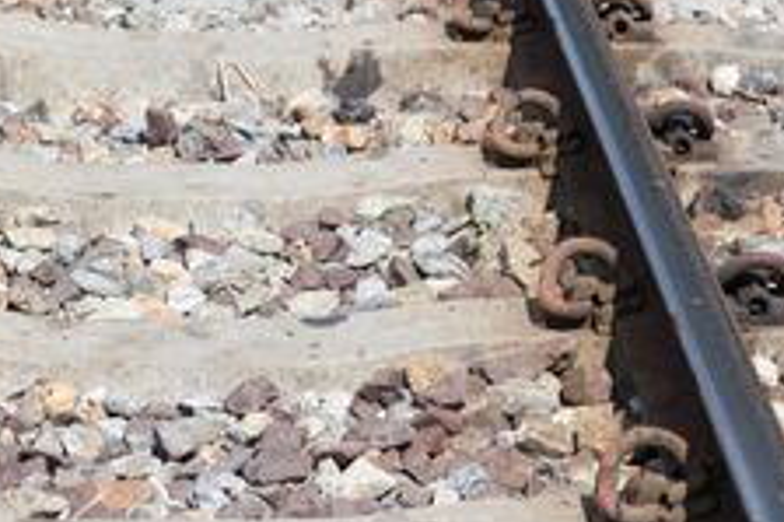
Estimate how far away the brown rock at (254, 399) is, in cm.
414.8
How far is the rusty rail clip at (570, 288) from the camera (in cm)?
427.7
